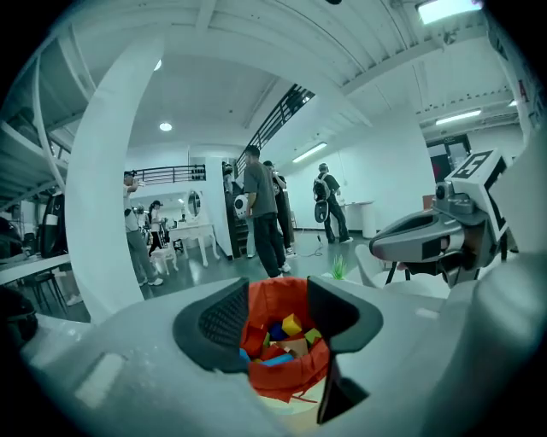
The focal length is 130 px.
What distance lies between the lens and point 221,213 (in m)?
2.426

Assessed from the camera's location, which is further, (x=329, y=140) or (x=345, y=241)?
(x=329, y=140)

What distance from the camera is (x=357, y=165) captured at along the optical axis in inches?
102.52

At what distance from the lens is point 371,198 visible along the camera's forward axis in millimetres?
2481

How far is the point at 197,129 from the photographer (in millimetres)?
4816

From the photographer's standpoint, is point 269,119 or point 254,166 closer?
point 254,166

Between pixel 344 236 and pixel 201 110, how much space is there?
6.705m

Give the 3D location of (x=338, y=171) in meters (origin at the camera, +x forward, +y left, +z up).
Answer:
(3.050, -1.611, 1.129)

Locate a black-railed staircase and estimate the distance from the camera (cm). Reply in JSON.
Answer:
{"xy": [278, 119], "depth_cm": 308.6}

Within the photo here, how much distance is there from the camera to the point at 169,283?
1.478 metres

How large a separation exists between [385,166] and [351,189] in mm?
917

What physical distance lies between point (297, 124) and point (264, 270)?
291.9 cm

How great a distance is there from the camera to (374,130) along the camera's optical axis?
6.824 feet

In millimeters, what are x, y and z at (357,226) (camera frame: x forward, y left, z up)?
(2760, -1948, -261)

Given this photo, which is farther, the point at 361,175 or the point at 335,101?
the point at 361,175

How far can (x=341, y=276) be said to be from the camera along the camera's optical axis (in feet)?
1.348

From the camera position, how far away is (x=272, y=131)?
3.460 meters

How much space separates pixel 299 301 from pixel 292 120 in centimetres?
321.1
